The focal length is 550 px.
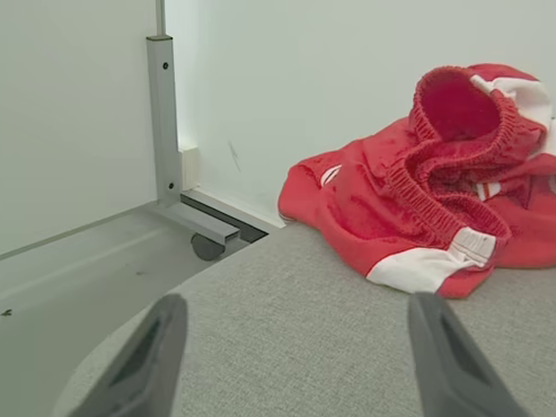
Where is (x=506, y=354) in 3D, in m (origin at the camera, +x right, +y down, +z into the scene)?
(0.132, 0.084, 0.304)

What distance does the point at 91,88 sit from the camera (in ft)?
3.132

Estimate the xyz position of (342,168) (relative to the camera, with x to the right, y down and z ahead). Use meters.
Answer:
(0.049, -0.029, 0.425)

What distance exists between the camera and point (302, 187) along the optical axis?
49.6cm

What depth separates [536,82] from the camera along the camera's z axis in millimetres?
406

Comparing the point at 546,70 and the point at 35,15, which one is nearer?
the point at 546,70

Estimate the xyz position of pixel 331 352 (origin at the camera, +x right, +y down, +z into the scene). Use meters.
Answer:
(0.031, 0.084, 0.311)

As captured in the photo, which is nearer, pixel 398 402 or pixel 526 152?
pixel 398 402

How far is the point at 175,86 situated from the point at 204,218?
0.875 ft

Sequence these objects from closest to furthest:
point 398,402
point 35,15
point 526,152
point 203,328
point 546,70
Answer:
point 398,402 → point 203,328 → point 526,152 → point 546,70 → point 35,15

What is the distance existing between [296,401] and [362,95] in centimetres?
68.8

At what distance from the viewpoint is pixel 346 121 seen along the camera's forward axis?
929mm

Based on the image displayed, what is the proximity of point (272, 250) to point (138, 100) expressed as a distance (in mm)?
706

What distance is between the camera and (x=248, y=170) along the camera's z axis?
3.596ft

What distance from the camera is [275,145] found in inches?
40.83

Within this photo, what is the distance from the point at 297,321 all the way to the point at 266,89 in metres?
0.733

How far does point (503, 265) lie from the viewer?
385 mm

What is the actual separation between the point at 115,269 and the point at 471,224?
0.853 m

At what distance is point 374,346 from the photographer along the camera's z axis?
31.3 cm

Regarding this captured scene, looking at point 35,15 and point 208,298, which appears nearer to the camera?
point 208,298

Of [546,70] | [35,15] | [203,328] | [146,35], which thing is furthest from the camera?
[146,35]

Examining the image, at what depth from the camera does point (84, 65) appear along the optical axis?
0.936 metres

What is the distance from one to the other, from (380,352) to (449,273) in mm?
78
